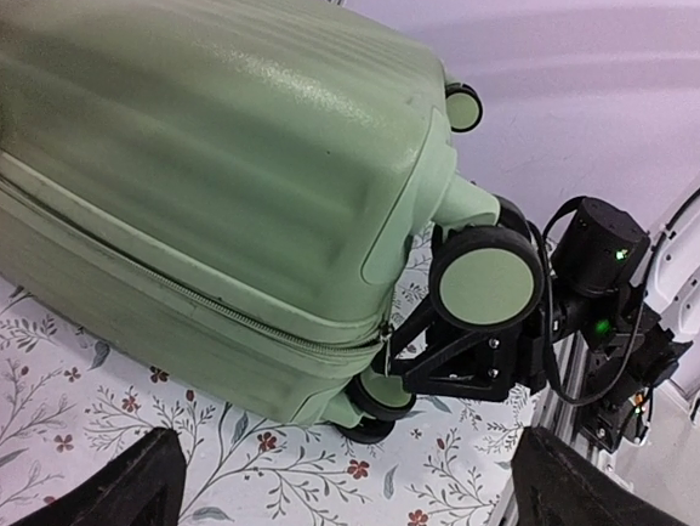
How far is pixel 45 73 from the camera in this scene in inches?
6.04

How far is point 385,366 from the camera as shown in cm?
26.4

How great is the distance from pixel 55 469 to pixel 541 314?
32.7 cm

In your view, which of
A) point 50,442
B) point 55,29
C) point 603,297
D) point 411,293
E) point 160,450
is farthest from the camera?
point 411,293

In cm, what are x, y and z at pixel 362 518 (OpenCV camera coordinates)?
(0.9, 18.6, 26.4)

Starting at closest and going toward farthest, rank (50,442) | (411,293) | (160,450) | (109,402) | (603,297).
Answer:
1. (160,450)
2. (50,442)
3. (109,402)
4. (603,297)
5. (411,293)

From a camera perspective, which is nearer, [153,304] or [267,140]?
[267,140]

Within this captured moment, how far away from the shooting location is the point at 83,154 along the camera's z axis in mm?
175

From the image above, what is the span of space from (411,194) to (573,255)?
0.599ft

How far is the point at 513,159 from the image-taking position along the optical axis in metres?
0.672

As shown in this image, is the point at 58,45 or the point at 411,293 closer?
the point at 58,45

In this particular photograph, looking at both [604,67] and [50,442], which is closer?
[50,442]

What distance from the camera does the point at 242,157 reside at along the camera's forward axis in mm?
163

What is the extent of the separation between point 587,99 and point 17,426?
803 millimetres

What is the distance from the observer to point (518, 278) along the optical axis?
0.585ft

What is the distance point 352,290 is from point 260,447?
0.162 metres

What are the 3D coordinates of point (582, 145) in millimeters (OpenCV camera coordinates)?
(389, -192, 595)

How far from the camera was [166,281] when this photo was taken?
0.659ft

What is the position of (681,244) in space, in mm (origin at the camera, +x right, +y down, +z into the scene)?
(289, -13, 281)

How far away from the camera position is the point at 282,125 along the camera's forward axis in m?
0.155

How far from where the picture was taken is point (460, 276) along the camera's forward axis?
7.22 inches

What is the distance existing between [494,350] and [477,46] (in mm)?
583

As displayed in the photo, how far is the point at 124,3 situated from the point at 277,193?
0.421 feet
